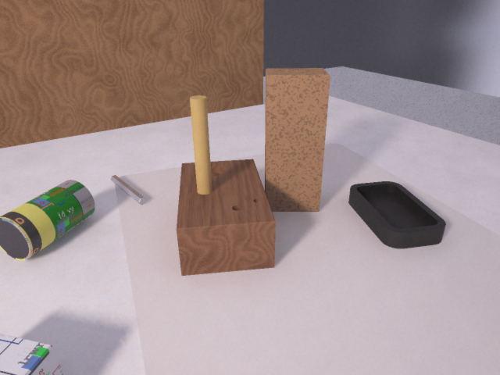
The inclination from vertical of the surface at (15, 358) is 90°.
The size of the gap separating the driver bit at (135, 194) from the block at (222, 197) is 0.03m.
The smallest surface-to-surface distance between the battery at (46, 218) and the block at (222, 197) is 0.07m.
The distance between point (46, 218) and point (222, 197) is 0.12m.
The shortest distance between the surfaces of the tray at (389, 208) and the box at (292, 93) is 0.03m.
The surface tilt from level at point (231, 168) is 0°.
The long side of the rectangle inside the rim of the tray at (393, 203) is 0.07m.
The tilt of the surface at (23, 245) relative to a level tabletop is 90°.
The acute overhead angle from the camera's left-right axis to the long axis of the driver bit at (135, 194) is 50°.
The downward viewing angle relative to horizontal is 27°.
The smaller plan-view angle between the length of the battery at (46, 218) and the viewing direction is 21°.
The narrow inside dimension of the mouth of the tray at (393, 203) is 0.04m.
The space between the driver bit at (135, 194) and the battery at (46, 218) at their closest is 0.04m.
